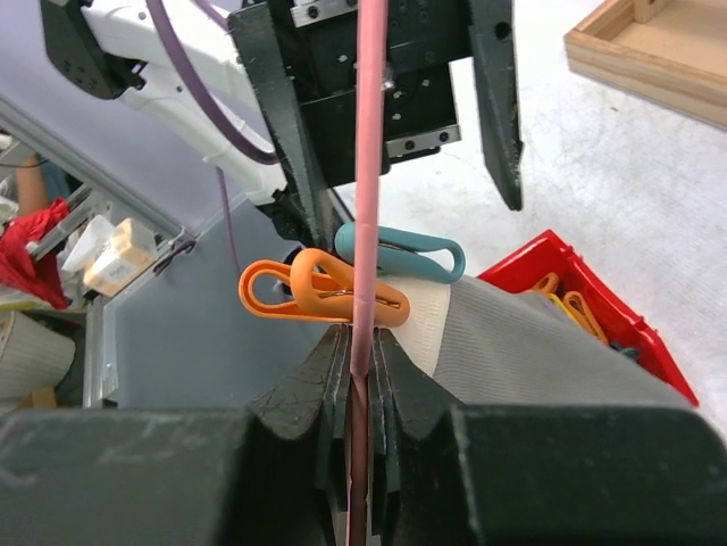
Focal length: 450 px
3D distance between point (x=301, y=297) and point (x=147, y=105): 0.421 m
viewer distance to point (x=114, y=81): 0.422 m
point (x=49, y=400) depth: 2.260 m
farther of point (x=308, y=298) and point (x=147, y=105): point (x=147, y=105)
